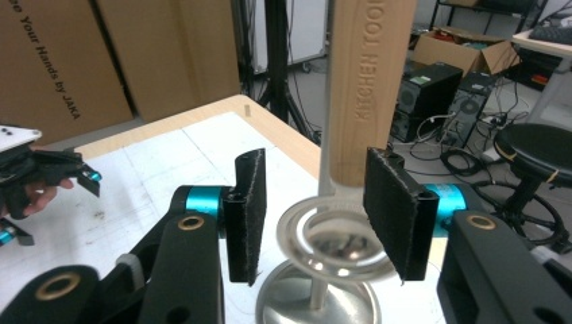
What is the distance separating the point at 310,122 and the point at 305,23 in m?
0.933

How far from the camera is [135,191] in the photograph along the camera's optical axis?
519 mm

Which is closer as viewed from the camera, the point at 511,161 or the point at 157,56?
the point at 511,161

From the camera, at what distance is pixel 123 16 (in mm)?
1583

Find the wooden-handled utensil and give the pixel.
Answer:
(367, 88)

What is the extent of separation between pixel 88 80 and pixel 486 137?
2.389 m

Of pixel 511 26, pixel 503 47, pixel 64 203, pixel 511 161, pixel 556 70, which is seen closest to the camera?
pixel 64 203

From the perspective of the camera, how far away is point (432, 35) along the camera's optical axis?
255.6cm

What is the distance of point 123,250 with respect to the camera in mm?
422

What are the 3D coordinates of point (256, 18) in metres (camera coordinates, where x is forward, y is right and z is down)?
(1.775, -0.169, -0.880)

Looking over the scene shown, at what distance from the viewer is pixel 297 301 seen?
0.348 m

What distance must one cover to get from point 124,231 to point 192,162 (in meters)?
0.180

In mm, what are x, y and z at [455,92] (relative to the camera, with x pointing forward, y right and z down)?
(1687, 989, -408)

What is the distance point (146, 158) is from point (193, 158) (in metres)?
0.098

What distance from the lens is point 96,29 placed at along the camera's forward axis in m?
1.597

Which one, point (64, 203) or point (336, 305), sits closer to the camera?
point (336, 305)

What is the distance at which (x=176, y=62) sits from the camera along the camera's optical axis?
1.861 meters

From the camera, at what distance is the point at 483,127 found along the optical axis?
1821 millimetres
